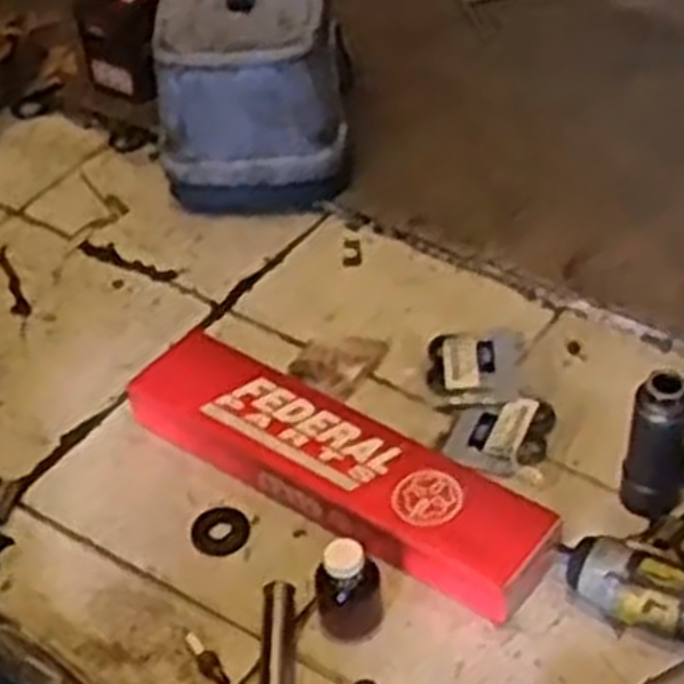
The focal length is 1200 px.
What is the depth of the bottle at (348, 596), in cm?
97.1
